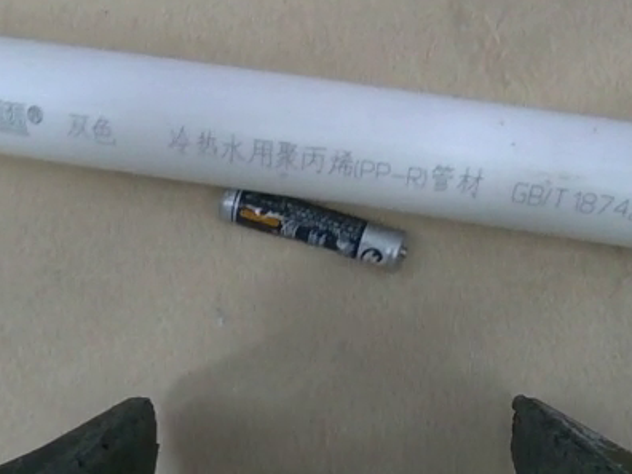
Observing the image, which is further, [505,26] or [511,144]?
[505,26]

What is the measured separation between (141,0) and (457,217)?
0.10 m

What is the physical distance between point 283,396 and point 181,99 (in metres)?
0.07

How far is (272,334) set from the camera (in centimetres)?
16.0

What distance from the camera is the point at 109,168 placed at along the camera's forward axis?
0.15 metres

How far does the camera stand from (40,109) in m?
0.14

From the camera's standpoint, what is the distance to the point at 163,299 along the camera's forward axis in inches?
6.44

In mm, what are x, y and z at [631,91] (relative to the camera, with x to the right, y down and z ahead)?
(74, -34, 162)

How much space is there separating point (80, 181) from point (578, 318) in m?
0.12

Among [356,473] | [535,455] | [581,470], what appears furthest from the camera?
[356,473]

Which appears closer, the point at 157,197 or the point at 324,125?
the point at 324,125

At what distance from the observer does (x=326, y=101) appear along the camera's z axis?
0.14 metres

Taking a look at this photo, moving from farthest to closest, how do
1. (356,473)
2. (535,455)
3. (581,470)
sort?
(356,473) > (535,455) > (581,470)

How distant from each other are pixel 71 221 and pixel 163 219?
23 mm

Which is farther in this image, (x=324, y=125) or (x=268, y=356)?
(x=268, y=356)

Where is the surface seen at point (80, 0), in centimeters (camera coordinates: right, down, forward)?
(-5.8, -5.8, 17.9)

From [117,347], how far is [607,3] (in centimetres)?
14.1

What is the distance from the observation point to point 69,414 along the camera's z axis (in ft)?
0.53

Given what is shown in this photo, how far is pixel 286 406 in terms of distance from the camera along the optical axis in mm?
157

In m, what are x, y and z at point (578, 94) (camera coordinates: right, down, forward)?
(0.061, -0.033, 0.163)

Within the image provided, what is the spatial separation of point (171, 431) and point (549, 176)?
100 millimetres

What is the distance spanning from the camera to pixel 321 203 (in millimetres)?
163

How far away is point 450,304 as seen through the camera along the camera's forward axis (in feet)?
0.52
